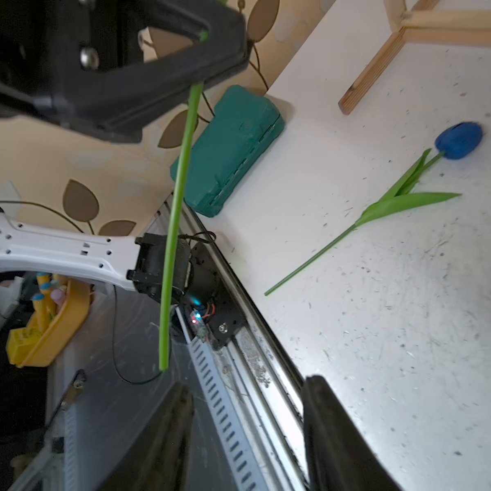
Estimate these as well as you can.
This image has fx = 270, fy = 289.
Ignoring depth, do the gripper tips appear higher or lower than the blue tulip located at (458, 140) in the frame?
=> lower
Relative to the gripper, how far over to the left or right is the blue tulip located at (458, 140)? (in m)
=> right: 0.233 m
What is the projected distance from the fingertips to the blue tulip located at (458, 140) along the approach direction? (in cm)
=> around 25.3 cm
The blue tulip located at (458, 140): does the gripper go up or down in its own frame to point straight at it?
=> up
